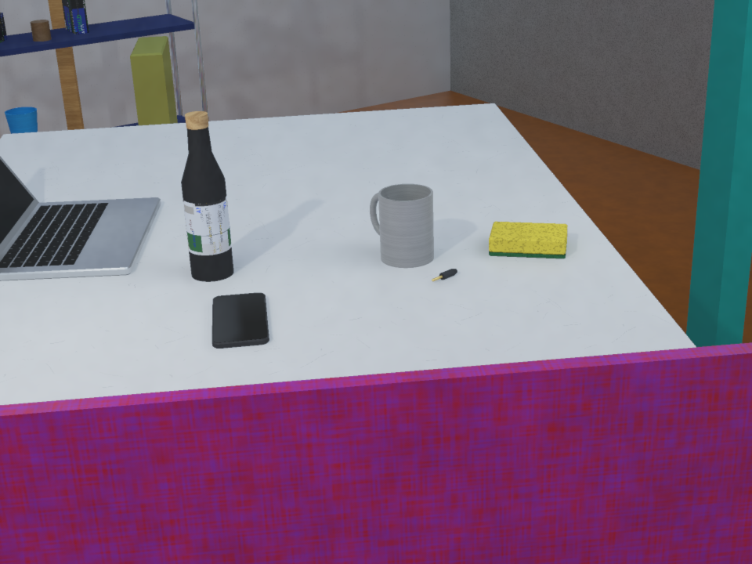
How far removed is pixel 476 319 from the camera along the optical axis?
4.579 feet

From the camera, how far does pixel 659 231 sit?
3882 mm

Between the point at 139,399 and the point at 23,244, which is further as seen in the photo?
the point at 23,244

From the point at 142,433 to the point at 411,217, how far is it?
638 mm

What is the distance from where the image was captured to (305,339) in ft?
4.470

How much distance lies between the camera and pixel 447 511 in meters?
1.058

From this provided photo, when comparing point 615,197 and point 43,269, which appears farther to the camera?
point 615,197

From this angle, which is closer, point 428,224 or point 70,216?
point 428,224

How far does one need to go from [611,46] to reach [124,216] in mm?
3426

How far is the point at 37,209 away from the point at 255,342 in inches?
25.27

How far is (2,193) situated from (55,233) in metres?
0.120

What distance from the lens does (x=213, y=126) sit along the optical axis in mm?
2280

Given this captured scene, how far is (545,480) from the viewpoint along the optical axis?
3.465 ft

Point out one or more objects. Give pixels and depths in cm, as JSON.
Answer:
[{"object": "bottle", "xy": [205, 205], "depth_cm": 149.3}, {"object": "phone", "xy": [240, 320], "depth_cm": 139.9}]

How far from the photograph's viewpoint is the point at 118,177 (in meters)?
1.989

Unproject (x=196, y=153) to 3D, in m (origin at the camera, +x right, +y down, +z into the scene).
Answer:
(-0.241, -0.171, 1.479)

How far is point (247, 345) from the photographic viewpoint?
1.350 m

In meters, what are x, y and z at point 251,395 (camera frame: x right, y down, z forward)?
(-0.111, 0.102, 0.986)
